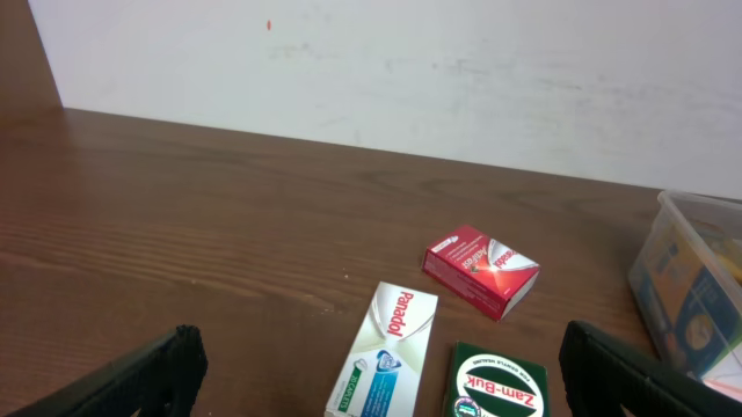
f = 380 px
Going by the picture, should the container at (686,270) be shifted right or left to make it more off-centre? right
Relative to the container at (686,270), is steering to the left a move toward or away from it? away from
In a 1x2 grid whose cells are indexed by increasing x, which cell contains the small dark green cardboard box at (495,381), column 1 or column 0? column 1
